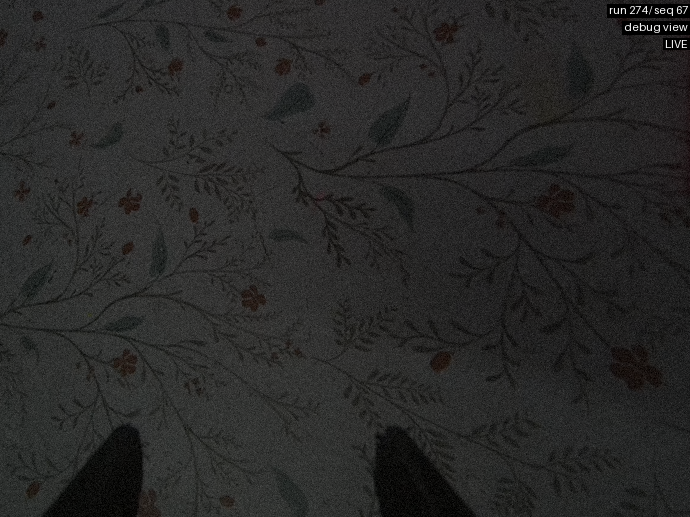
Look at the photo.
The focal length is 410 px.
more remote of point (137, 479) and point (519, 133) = Point (519, 133).
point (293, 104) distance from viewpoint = 9.6in.
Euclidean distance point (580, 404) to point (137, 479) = 7.7in.
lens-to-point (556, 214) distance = 8.9in.
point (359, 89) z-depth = 9.5in.
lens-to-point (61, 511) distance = 2.4in.
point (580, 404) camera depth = 8.5in.
